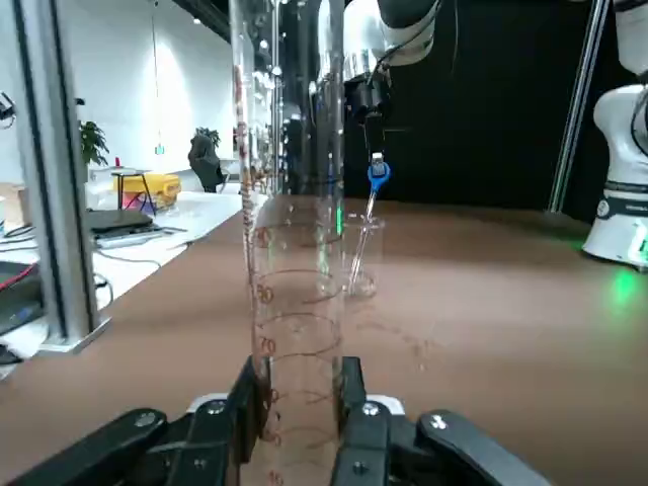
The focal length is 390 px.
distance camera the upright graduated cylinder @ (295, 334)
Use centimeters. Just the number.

11.8

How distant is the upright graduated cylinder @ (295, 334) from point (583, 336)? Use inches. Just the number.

22.6

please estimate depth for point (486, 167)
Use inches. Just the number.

60.1

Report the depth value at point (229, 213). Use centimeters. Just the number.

121.0

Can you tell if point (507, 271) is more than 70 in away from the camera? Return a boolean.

False

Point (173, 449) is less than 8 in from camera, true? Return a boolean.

True

